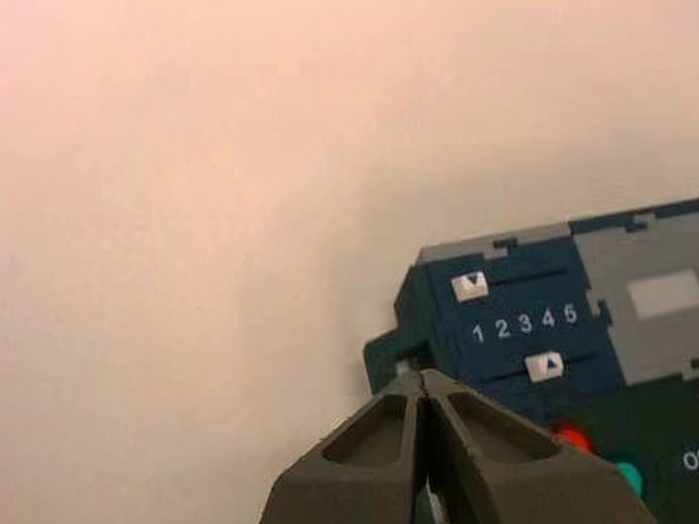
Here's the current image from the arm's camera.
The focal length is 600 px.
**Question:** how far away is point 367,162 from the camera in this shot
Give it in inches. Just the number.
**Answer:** 19.1

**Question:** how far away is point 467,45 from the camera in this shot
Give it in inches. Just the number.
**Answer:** 21.1

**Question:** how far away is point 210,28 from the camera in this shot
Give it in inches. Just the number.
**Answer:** 20.7

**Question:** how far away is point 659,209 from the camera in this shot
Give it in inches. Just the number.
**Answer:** 15.0

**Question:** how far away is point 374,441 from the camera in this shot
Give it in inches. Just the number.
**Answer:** 3.7

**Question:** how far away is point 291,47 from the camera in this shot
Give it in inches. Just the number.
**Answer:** 20.6

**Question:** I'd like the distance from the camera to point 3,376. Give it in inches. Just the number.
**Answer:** 16.0

